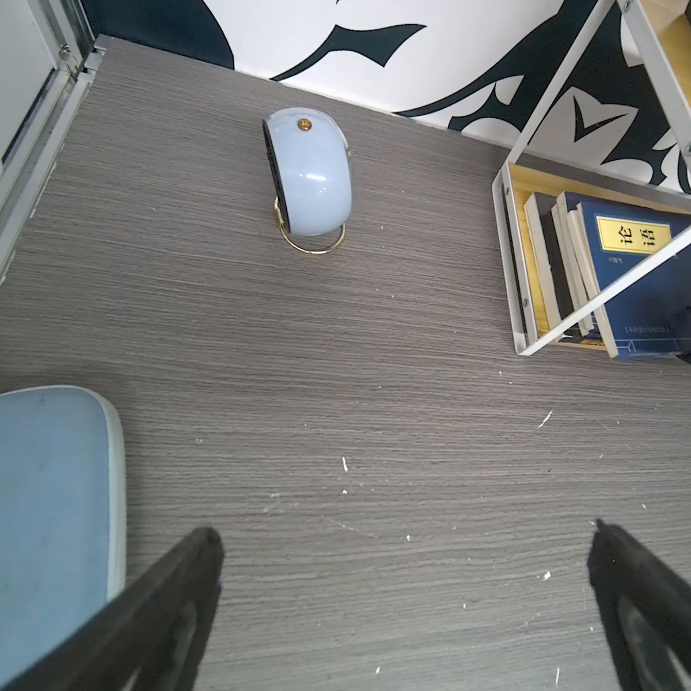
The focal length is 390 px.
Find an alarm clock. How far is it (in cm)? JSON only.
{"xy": [307, 145], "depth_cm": 27.0}
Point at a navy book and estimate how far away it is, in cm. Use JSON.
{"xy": [645, 322], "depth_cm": 31.9}
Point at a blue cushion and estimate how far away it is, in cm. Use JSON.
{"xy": [15, 562], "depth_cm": 18.6}
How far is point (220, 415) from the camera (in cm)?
27.5
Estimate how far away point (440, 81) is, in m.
0.465
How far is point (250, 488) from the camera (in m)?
0.263
